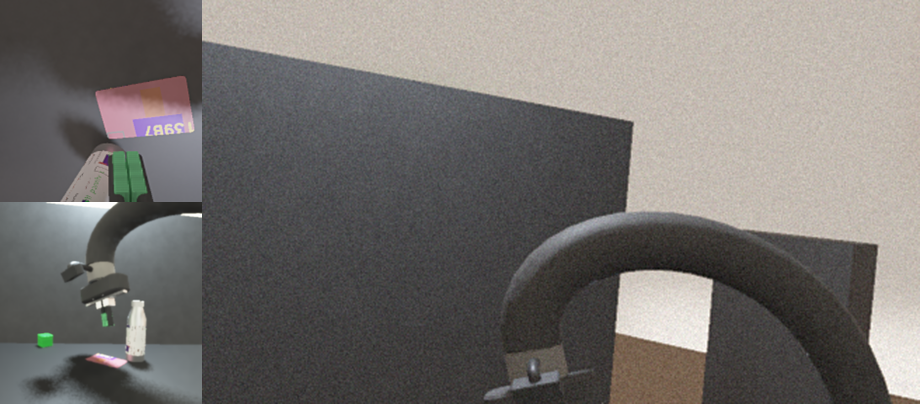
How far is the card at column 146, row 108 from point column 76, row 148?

Somewhere around 9.8 cm.

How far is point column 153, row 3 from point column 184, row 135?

Somewhere around 12.0 cm.

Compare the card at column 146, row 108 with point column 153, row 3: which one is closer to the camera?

The closer one is point column 153, row 3.

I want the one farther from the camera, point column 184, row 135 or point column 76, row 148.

Point column 76, row 148 is further.

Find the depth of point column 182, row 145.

Roughly 19.8 cm from the viewpoint.

